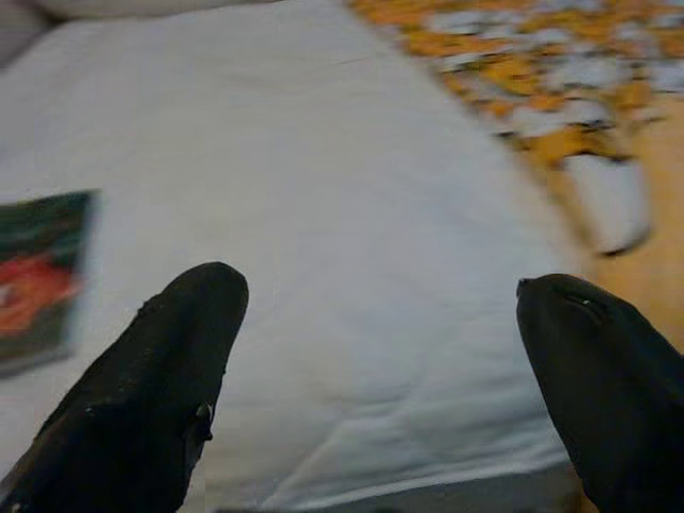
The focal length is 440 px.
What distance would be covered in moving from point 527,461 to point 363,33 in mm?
795

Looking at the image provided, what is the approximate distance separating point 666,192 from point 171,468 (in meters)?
0.462

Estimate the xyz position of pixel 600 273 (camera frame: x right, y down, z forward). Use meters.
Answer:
(0.208, 0.013, 0.359)

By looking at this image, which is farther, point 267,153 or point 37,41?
point 37,41

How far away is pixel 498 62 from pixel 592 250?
16.37 inches

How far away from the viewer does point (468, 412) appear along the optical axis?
323 mm

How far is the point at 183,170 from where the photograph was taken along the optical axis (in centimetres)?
51.2

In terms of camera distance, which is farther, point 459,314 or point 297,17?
point 297,17

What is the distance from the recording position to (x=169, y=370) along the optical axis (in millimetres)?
65

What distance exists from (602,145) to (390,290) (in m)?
0.252

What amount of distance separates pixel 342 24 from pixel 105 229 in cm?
69.3

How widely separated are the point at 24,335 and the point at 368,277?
0.267 m

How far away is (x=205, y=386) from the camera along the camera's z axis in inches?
3.07

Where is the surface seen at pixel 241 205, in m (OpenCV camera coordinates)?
(-0.109, -0.054, 0.453)

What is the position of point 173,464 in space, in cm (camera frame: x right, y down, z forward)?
(-2.7, 3.2, 6.7)

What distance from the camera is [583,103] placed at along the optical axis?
1.547ft

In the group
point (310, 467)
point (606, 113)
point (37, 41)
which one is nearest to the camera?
point (310, 467)

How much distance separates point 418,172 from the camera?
48.2 cm

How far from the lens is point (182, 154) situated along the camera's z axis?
1.775 ft

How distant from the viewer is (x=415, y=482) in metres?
0.326

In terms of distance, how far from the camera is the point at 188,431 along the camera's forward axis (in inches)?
2.80

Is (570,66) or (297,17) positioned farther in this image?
(297,17)

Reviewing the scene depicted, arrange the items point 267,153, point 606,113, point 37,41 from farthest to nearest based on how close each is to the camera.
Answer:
1. point 37,41
2. point 267,153
3. point 606,113
